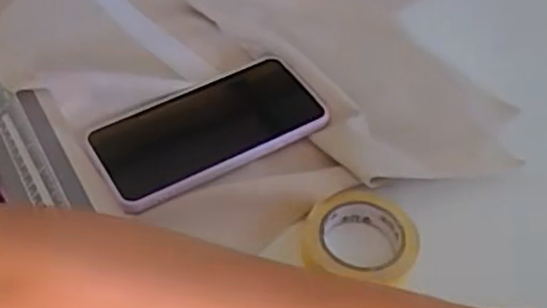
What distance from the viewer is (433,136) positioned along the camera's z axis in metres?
0.476

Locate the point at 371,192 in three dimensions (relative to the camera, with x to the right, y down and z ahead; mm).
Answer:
(61, 25, 428)

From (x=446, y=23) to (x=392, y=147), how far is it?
18.6 centimetres

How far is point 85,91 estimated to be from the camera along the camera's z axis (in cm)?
46.7

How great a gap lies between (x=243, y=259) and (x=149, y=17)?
0.281m

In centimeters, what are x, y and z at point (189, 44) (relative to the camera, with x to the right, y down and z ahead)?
(-6.8, -8.6, 53.7)

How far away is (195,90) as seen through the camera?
0.494 meters

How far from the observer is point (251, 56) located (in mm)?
519

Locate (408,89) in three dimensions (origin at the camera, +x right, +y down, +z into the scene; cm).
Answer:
(10.0, -4.7, 51.9)

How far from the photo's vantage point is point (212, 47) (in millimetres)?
530

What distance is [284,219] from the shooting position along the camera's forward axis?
0.430 meters

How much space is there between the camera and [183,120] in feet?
1.701

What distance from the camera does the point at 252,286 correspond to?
0.335 meters

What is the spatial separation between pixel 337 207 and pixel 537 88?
0.902 ft

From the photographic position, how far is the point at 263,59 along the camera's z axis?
517mm
